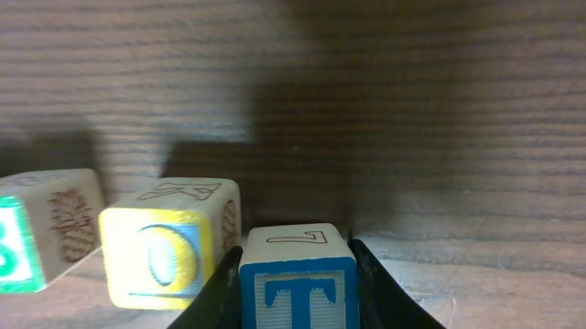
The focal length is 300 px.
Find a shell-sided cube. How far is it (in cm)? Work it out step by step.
Location: (171, 227)
Opposite edges: (103, 243), (236, 243)
Span in the image = 236 - 103 = 133 px
Physical span: about 3.7 cm
Distance = focal length * physical span / span in the image = 300 * 3.7 / 133 = 8.3 cm
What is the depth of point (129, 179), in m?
0.107
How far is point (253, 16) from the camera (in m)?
0.093
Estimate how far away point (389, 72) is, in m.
0.093
